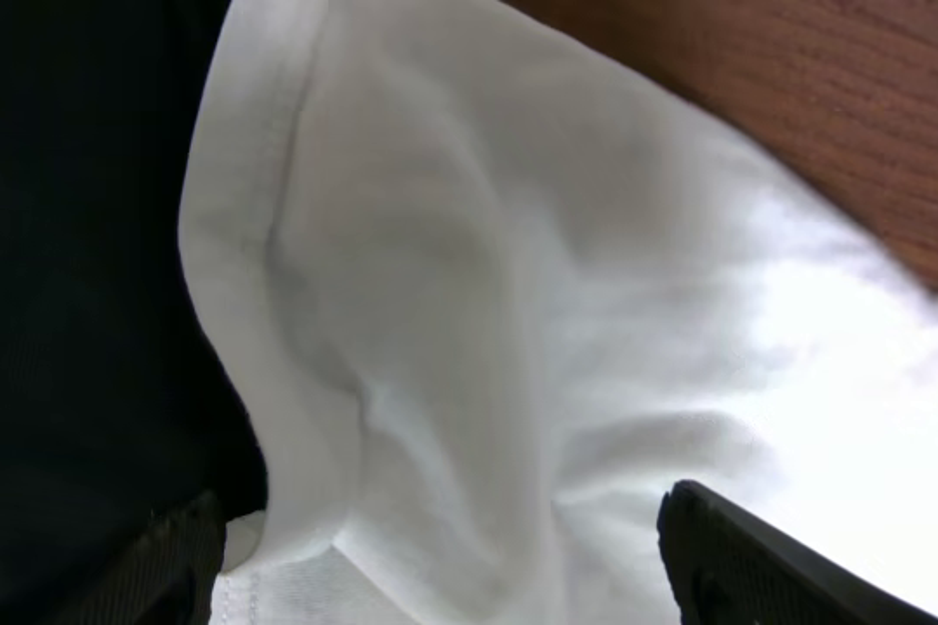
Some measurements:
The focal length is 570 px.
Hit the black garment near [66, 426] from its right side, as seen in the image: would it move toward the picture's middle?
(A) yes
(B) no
(B) no

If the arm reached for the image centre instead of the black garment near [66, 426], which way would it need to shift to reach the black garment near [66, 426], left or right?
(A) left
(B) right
(A) left

